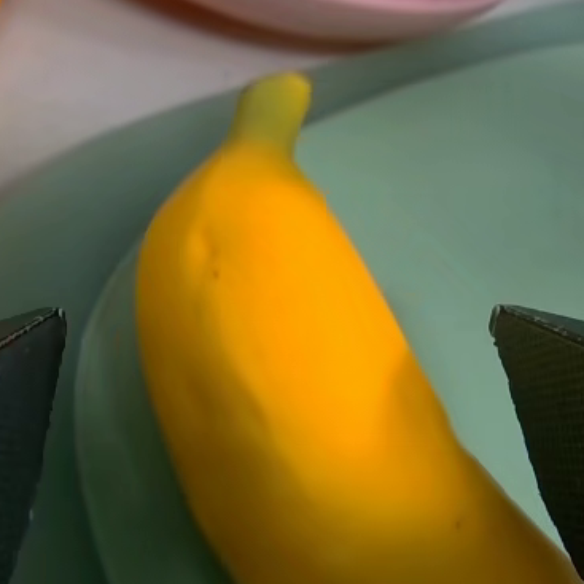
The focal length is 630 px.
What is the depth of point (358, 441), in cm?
8.1
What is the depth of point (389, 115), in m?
0.173
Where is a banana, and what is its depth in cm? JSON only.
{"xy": [327, 412], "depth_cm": 8.2}
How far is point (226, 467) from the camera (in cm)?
8.4
